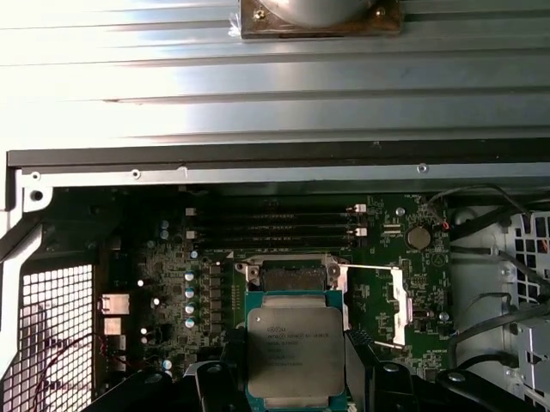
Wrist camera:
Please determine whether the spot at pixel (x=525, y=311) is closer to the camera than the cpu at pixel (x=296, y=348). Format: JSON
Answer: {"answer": false}
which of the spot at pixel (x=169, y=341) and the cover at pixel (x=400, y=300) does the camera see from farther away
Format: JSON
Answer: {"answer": "spot at pixel (x=169, y=341)"}
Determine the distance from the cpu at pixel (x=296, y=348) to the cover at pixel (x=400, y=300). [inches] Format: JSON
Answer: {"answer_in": 6}
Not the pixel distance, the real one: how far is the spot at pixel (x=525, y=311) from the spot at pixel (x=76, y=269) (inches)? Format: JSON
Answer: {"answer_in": 13}
